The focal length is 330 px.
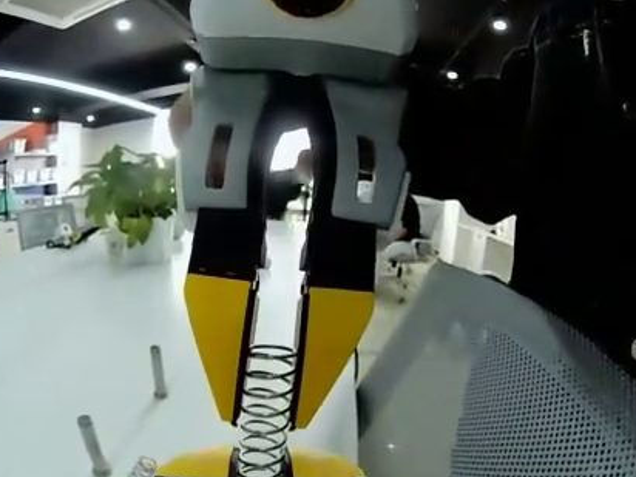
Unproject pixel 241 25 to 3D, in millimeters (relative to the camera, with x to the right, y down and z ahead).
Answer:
(-22, -73, 91)

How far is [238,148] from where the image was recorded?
0.349 feet

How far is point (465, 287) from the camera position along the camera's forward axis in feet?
0.894

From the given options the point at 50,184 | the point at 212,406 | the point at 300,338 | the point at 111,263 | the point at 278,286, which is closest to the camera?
the point at 300,338

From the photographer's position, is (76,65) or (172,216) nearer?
(172,216)

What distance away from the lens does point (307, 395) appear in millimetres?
89

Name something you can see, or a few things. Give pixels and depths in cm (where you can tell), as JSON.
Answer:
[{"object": "held spring", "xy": [269, 409], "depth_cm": 9.0}, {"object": "mesh chair", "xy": [551, 453]}, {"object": "potted plant", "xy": [131, 193], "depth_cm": 72.4}]

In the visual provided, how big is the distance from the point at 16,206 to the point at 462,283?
15.732 ft

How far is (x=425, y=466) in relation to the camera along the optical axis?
189mm

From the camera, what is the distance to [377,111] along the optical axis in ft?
0.383

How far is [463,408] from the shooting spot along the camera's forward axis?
0.199 meters

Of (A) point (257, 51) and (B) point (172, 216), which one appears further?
(B) point (172, 216)

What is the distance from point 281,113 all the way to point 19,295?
734 millimetres

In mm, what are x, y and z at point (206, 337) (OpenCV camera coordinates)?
(-32, 28, 88)

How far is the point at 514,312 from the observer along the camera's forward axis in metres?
0.211

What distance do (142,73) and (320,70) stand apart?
17.525 ft

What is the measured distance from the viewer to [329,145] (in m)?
0.113

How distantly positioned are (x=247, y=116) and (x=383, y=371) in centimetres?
28.8
